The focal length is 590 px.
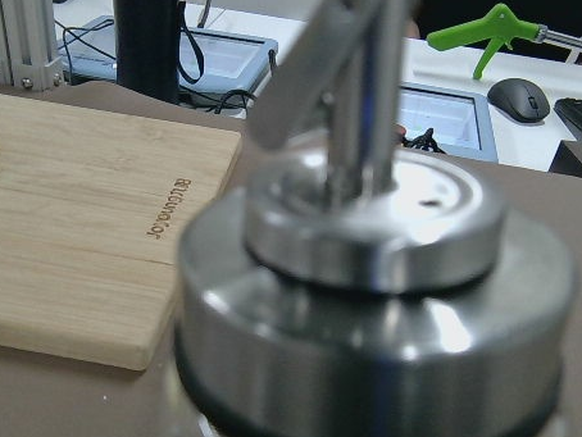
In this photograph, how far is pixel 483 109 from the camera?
0.801 meters

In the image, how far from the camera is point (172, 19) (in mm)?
642

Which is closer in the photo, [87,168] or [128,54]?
[87,168]

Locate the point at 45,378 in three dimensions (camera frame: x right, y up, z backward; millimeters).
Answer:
(-116, -76, -275)

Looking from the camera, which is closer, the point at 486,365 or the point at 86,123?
the point at 486,365

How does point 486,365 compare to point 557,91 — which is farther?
point 557,91

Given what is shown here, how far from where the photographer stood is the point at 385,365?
0.176 metres

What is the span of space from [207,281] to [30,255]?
161 mm

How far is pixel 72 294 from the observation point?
30.1 cm

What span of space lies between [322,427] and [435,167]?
0.390ft

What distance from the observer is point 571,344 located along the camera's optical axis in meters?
0.339

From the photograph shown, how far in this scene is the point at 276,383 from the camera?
0.182 m

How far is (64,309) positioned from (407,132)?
52.6 cm

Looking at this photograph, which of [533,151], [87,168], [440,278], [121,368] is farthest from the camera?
[533,151]

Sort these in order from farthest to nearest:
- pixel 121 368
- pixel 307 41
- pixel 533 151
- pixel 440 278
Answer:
pixel 533 151 > pixel 121 368 > pixel 440 278 > pixel 307 41

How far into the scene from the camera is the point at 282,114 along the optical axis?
17.2cm

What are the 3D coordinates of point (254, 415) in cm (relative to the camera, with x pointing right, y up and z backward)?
(-1.2, -6.4, -18.9)

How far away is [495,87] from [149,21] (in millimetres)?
545

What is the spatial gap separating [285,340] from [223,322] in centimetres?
2.4

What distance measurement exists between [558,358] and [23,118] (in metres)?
0.398

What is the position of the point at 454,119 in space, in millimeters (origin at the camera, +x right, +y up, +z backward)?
(209, 126, -768)

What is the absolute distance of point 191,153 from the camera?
17.19 inches

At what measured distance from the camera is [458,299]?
0.204m
